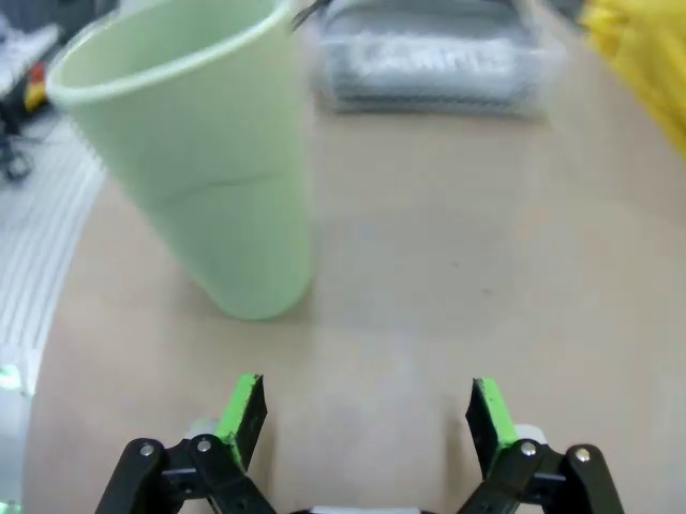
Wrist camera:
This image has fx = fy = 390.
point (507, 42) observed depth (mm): 292
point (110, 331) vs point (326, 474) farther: point (110, 331)
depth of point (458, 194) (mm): 267
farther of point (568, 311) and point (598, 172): point (598, 172)
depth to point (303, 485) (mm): 167
